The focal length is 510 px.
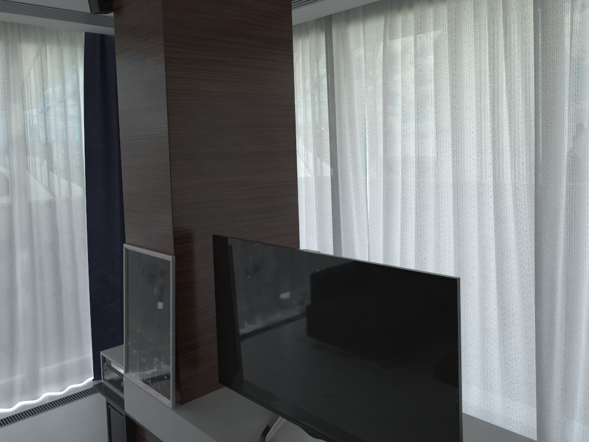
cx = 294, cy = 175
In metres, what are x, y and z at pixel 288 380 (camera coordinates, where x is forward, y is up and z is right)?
(2.02, -0.81, -0.02)

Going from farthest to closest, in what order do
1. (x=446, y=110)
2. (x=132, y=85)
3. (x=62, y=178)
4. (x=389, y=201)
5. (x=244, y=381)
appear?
(x=62, y=178)
(x=389, y=201)
(x=446, y=110)
(x=132, y=85)
(x=244, y=381)

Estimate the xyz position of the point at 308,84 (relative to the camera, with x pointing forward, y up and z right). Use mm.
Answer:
(3760, 676, 100)

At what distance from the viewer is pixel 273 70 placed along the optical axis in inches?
107

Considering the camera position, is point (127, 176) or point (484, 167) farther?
point (484, 167)

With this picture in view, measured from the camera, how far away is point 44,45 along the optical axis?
347 centimetres

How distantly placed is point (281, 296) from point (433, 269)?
139 cm

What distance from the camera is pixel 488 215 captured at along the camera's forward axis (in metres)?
2.81

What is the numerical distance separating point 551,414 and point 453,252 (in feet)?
3.09

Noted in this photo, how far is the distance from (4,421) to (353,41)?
10.9 ft

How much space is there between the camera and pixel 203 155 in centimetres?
242

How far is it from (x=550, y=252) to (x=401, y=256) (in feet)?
2.96

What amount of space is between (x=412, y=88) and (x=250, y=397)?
199cm

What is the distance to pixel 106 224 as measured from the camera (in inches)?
150

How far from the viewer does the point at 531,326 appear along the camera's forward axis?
2654 mm

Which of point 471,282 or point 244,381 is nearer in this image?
point 244,381

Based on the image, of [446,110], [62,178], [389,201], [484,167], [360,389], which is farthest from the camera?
[62,178]

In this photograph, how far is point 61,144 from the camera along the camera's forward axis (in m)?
3.60

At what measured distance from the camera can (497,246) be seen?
8.91 feet

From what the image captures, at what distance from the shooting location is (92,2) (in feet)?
8.58

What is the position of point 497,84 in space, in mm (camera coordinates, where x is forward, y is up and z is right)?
(2685, 479, 1075)

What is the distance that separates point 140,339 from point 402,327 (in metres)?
1.52

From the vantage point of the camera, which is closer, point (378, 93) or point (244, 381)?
point (244, 381)
